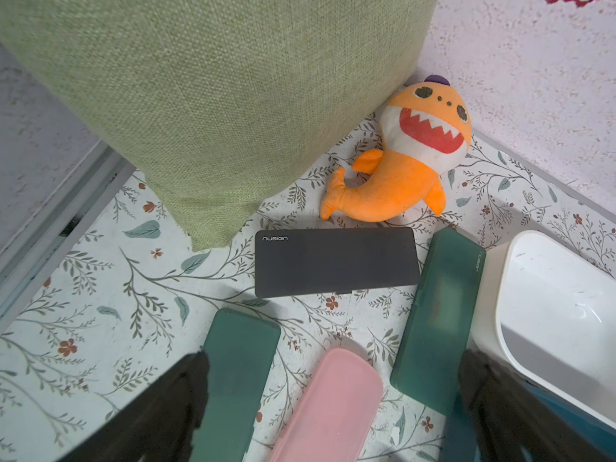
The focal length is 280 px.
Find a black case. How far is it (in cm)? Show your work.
Pixel: (336, 268)
Endpoints: (254, 265), (416, 255)
Span in the image = sqrt((416 - 254)^2 + (265 - 255)^2) = 162 px
Physical span: about 18.9 cm
Depth = focal length * physical span / span in the image = 280 * 18.9 / 162 = 32.7 cm
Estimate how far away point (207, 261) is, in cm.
30.3
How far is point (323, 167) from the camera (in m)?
0.371
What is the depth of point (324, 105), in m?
0.226
